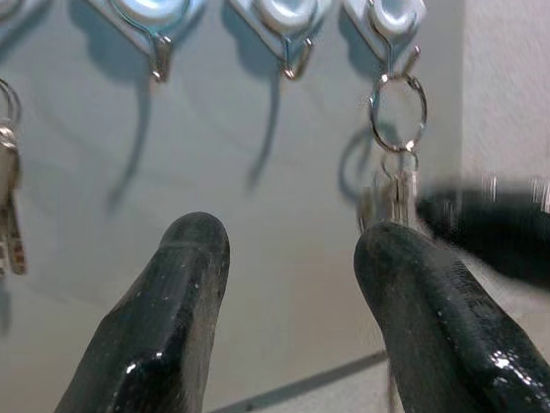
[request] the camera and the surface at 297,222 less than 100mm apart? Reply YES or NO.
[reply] NO
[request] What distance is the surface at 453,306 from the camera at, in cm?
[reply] 6.5cm
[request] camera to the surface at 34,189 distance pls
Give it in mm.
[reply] 144mm
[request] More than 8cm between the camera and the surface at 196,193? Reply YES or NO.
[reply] YES
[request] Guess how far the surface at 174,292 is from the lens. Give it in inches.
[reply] 2.6in
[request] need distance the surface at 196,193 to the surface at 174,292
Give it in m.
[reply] 0.111m
